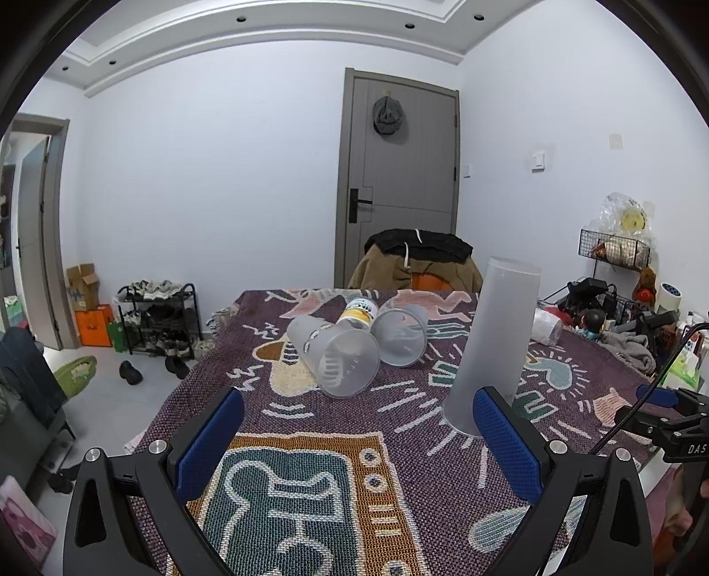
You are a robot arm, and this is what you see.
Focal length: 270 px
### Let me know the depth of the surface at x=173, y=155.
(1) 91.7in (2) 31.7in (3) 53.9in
(3) 53.9in

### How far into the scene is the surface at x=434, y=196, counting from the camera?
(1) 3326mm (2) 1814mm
(2) 1814mm

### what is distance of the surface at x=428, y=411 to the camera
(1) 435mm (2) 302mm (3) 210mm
(2) 302mm

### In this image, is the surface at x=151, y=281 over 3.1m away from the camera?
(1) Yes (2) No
(2) No

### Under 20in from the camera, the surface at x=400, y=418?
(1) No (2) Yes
(2) Yes

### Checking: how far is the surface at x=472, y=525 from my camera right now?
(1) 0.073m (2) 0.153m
(2) 0.153m

